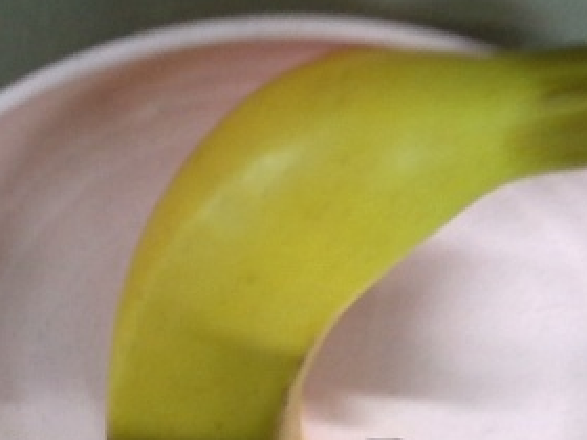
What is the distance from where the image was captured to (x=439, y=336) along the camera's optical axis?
169 mm

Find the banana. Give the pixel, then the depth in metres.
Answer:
(290, 286), 0.126 metres

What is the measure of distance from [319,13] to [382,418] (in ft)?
0.285

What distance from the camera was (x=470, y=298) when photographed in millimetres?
165

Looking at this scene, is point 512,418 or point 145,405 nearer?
point 145,405

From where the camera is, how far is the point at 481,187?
11.7cm

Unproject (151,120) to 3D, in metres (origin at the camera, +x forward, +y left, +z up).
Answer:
(0.147, 0.026, 0.018)

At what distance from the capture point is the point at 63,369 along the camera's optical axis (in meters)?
0.176

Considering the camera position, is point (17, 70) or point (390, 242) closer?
point (390, 242)

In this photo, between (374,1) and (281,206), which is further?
(374,1)

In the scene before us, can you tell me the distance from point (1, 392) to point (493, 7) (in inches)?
5.15

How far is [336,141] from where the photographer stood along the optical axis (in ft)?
0.382

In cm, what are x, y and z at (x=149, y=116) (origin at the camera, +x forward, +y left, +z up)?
(14.7, 2.6, 1.9)

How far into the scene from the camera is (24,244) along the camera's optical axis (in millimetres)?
162

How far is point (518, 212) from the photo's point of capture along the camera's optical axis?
0.154 metres

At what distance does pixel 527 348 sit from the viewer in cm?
16.8

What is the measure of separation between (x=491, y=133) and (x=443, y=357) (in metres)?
0.071

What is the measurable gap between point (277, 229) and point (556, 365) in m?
0.078

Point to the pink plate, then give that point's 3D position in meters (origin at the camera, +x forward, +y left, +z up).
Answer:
[583, 365], at (0.168, -0.058, -0.029)
